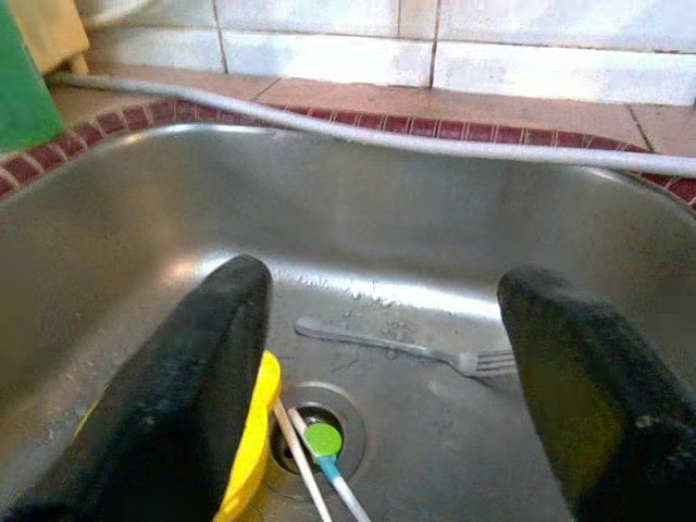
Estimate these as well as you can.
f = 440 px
[request] From where this photo was taken, how far away is the green-tipped stick near [320, 452]?
a: 597 mm
b: 279 mm
[reply] b: 279 mm
[request] is the camera less than 200 mm away from the steel fork near [407, 345]
a: Yes
b: No
[reply] b: No
[request] Is the spot at [10, 293] less than 200 mm out from the lens?
a: No
b: Yes
[reply] a: No
[request] Which of these is closer to the viewer: the spot at [591, 324] or the spot at [376, 489]?
a: the spot at [376, 489]
b: the spot at [591, 324]
[reply] b: the spot at [591, 324]
[request] Which one's further back, the spot at [216, 89] or the spot at [525, 356]?
a: the spot at [525, 356]
b: the spot at [216, 89]
[reply] b: the spot at [216, 89]
[request] distance camera the spot at [112, 284]
a: 161 mm
b: 343 mm
c: 731 mm
d: 1559 mm
[reply] b: 343 mm
